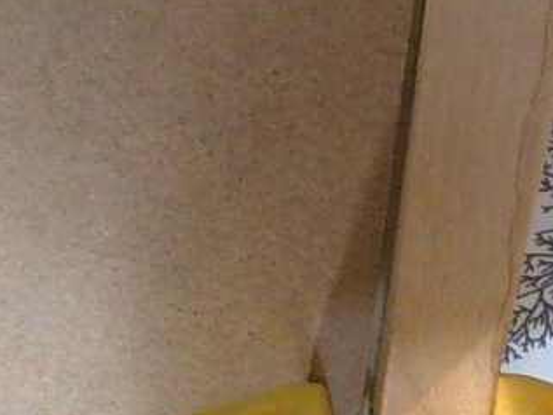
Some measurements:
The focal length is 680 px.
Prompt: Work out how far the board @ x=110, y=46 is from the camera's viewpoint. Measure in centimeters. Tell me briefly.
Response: It's 8.4 cm away.

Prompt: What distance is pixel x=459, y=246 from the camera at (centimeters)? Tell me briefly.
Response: Depth: 8.7 cm.

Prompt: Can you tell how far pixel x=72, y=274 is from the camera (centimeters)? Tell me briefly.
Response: Around 9.8 cm.

